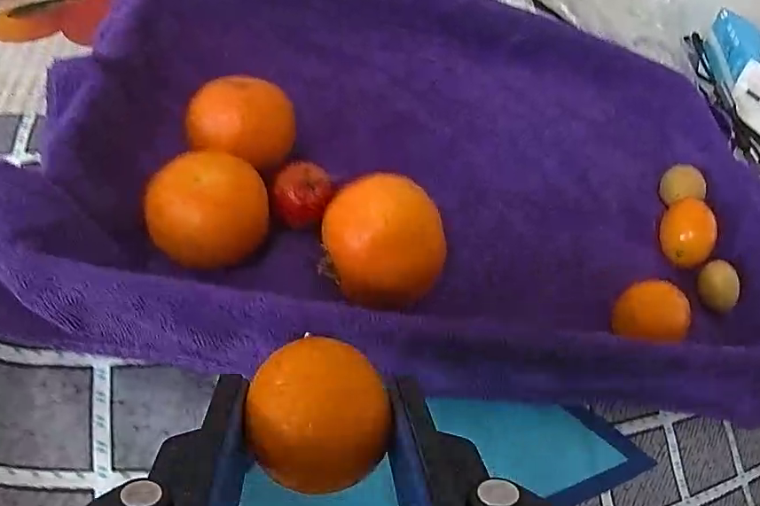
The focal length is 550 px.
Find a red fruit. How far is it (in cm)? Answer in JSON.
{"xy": [303, 186], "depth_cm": 18.6}
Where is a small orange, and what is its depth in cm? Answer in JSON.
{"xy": [317, 422], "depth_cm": 10.1}
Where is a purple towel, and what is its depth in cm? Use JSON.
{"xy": [539, 134], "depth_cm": 26.0}
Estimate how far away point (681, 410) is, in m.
0.185
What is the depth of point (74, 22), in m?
0.253
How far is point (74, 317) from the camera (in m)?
0.144
